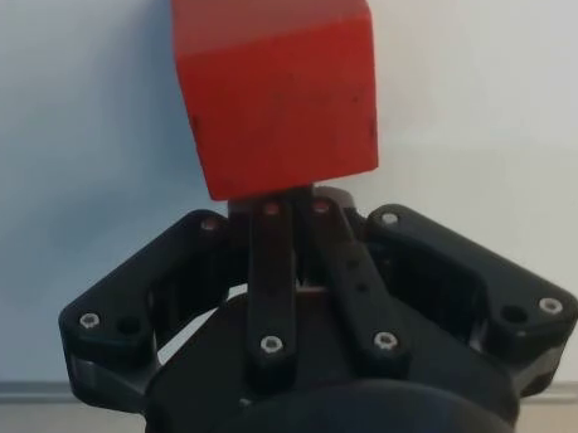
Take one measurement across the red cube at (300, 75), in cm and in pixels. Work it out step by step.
Actual size ≈ 4.5 cm
Edge pixels: (182, 85), (374, 69)
Apparent size = √((374 - 182)² + (85 - 69)²) = 193 px
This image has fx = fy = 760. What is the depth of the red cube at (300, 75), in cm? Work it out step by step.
Depth = focal length · actual size / apparent size = 760 · 4.5 / 193 = 17.7 cm
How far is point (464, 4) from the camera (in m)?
0.24
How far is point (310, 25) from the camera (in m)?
0.18
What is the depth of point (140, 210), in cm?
29.7
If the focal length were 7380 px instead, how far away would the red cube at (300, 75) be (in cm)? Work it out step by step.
Depth = focal length · actual size / apparent size = 7380 · 4.5 / 193 = 172.1 cm
